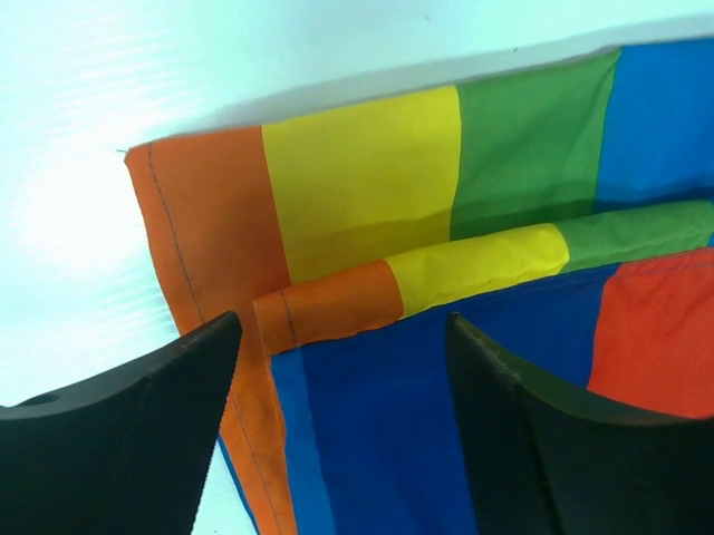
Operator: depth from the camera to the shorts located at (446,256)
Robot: That's 158 millimeters.
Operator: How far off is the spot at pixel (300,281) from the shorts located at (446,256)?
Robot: Around 58 millimeters, point to point.
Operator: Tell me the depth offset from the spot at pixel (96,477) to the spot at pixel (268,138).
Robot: Roughly 80 millimeters farther from the camera.
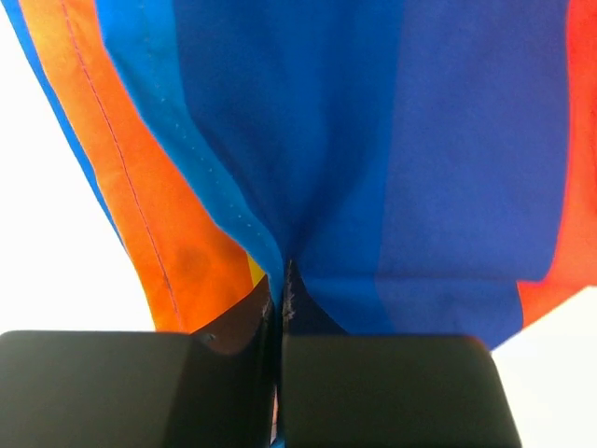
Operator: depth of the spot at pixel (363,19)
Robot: That's 123 millimeters.
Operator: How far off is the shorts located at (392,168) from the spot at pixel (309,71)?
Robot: Around 50 millimeters, point to point.
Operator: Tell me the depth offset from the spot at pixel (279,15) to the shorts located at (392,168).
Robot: Roughly 30 millimeters farther from the camera.
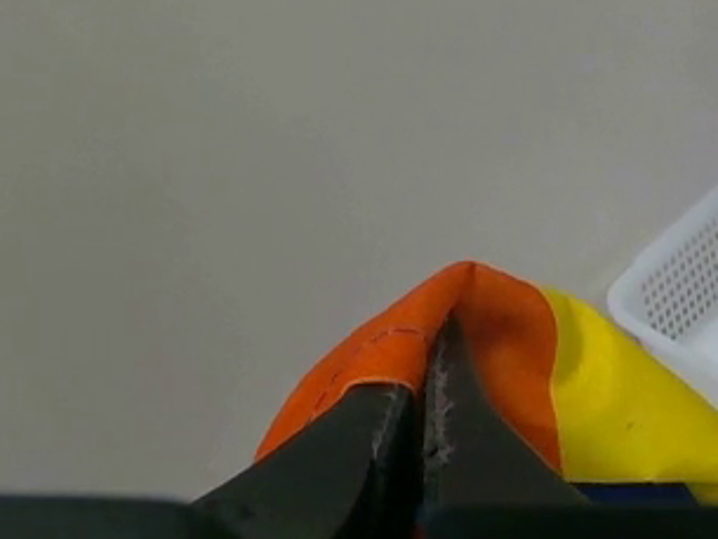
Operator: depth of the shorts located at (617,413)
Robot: That's 145 millimeters.
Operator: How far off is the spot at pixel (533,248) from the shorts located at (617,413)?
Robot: Around 535 millimeters, point to point.
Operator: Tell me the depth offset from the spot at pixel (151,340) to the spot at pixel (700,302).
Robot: Roughly 321 millimeters farther from the camera.
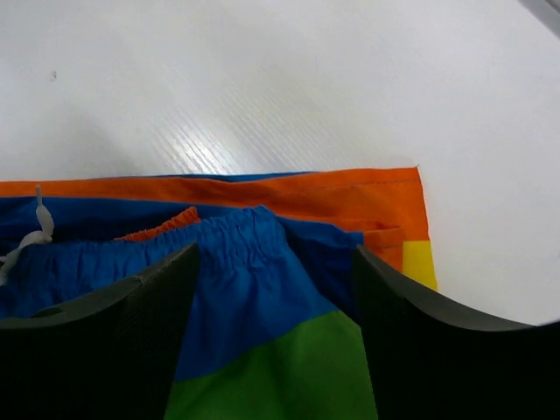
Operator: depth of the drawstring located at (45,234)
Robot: That's 194 millimeters.
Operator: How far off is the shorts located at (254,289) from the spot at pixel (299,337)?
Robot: Around 33 millimeters, point to point.
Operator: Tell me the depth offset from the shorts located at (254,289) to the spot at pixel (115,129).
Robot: Roughly 67 millimeters farther from the camera.
